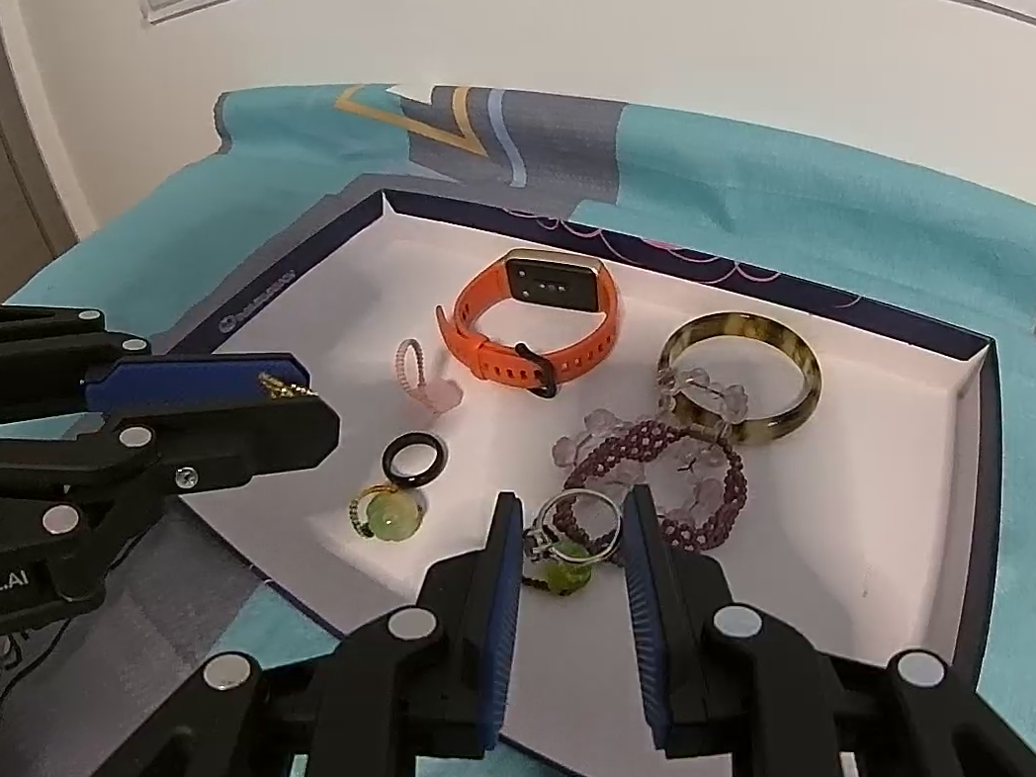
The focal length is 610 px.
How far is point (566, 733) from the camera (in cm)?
13.7
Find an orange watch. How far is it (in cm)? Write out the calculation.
Pixel: (535, 277)
Edge pixels: (470, 370), (606, 268)
Apparent size = √((606 - 470)² + (370 - 268)²) = 170 px
Physical size ≈ 6.8 cm
Depth = focal length · physical size / apparent size = 610 · 6.8 / 170 = 24.4 cm
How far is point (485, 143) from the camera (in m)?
0.380
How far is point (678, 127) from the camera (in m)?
0.311
